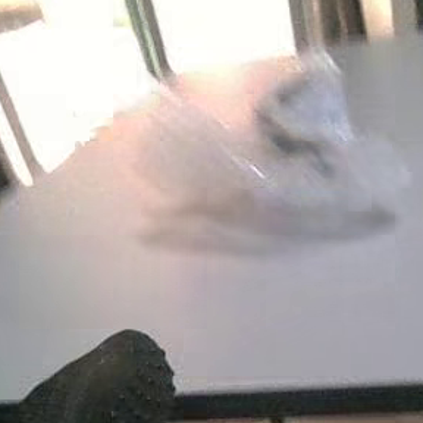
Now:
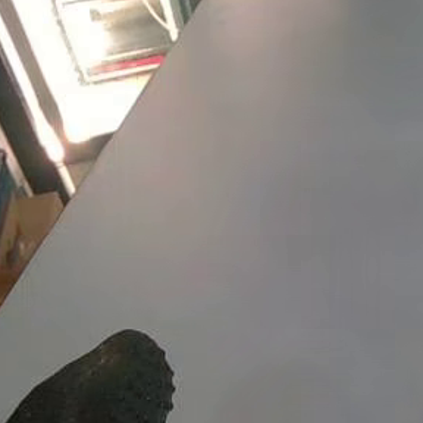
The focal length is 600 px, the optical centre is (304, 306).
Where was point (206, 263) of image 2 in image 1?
out of view
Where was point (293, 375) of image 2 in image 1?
out of view
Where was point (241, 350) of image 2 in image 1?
out of view
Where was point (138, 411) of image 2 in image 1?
on the gripper
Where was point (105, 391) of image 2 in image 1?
on the gripper
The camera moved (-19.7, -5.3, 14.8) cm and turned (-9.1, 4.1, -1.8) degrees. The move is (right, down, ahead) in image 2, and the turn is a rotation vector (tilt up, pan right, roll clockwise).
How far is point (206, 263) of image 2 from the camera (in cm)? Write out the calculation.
Same point in image 1: out of view, so can't triangulate
Depth ≈ 17.7 cm
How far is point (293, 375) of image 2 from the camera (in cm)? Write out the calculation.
Same point in image 1: out of view, so can't triangulate
Depth ≈ 14.0 cm
